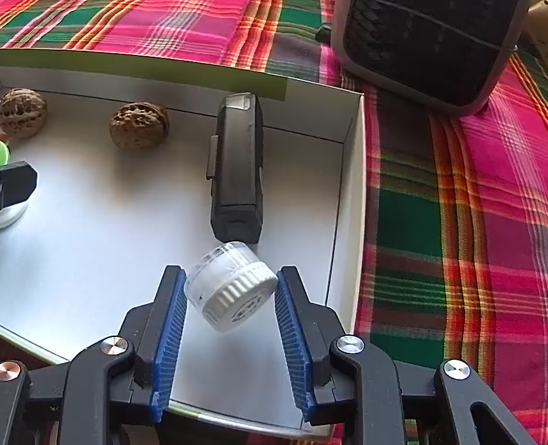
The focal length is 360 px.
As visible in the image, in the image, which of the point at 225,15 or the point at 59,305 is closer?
the point at 59,305

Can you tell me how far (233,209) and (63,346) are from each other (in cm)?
8.7

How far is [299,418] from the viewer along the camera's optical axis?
4.67 inches

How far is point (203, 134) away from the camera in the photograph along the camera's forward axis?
0.181 metres

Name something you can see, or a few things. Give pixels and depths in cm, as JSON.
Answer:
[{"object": "small white ribbed-cap jar", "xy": [230, 286], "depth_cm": 10.6}, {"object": "black case", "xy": [237, 169], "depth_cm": 13.9}]

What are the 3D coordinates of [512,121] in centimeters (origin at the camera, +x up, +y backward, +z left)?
(7.4, -23.7, -19.7)

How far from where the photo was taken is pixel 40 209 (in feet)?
0.480

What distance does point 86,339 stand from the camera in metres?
0.122

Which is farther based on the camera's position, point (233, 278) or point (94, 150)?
point (94, 150)

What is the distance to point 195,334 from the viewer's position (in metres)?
0.130

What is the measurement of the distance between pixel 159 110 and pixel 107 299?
91mm

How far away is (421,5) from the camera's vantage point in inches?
6.45

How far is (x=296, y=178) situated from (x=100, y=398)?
0.135 m

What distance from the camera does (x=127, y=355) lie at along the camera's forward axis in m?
0.075

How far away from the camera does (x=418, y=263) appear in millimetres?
160

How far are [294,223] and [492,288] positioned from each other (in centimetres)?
10.8

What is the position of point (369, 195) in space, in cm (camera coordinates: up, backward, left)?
(1.3, -17.8, -4.8)

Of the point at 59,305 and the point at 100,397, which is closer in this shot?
the point at 100,397
